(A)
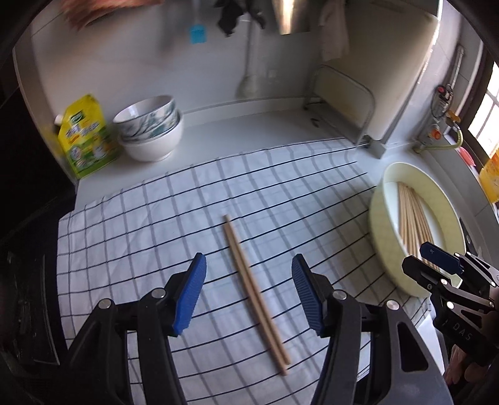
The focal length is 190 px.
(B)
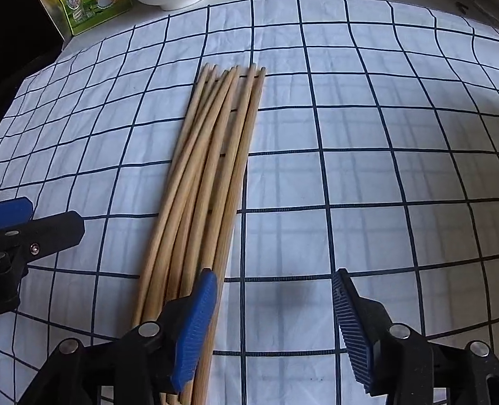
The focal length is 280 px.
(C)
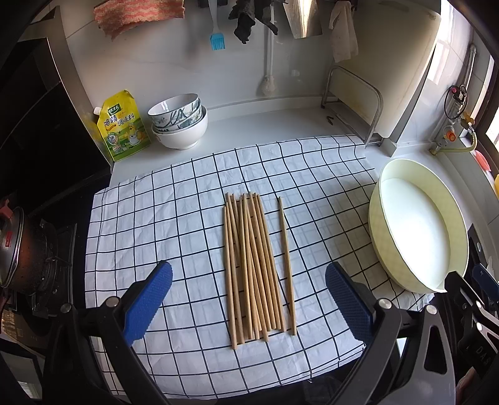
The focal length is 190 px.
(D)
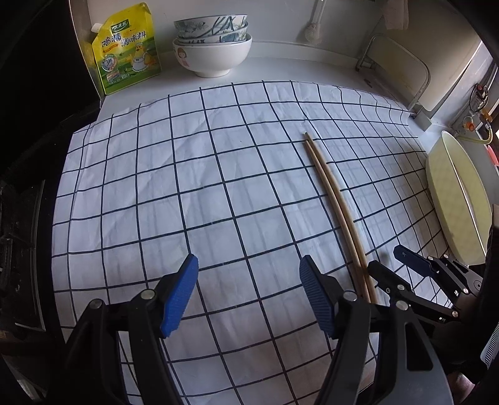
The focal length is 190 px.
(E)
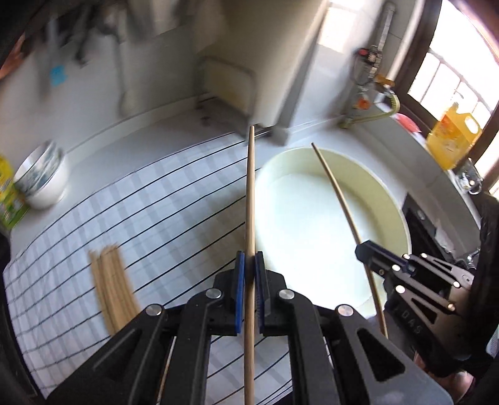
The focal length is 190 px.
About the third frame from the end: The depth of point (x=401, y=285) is 9 in.
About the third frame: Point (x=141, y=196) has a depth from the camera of 14 in.
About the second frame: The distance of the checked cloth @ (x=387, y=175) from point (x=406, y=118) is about 2 in.
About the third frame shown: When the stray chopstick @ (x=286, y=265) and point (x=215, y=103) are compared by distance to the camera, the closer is the stray chopstick @ (x=286, y=265).
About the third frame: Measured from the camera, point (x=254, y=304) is 10 in away.
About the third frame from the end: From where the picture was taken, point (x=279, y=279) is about 11 in away.
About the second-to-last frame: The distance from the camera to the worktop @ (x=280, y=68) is 13 in.
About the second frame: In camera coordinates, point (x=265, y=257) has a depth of 6 in.
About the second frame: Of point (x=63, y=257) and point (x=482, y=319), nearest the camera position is point (x=482, y=319).
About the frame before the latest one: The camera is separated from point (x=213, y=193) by 7 in.
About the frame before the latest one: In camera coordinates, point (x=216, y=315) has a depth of 6 in.
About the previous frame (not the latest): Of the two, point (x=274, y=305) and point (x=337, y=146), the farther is point (x=337, y=146).
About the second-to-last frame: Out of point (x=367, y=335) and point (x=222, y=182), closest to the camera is point (x=367, y=335).
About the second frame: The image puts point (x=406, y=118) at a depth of 7 in.
